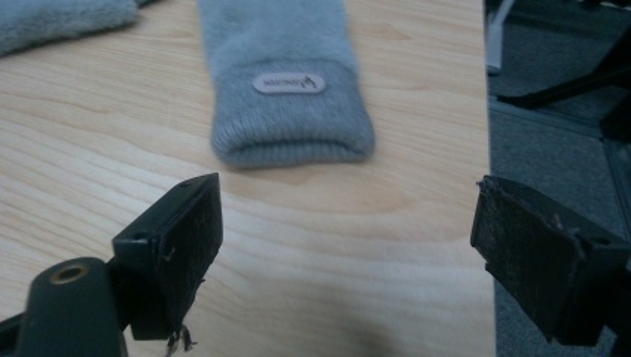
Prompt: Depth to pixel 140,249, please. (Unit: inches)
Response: Its depth is about 2.4 inches.

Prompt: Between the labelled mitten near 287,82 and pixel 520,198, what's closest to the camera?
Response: That would be pixel 520,198.

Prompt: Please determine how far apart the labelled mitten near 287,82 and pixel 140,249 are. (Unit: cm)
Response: That's roughly 12.6 centimetres.

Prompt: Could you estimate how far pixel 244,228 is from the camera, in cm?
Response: About 15.7 centimetres from the camera.

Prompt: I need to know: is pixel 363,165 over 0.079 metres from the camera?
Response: yes

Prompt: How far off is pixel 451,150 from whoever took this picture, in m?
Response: Roughly 0.196 metres.

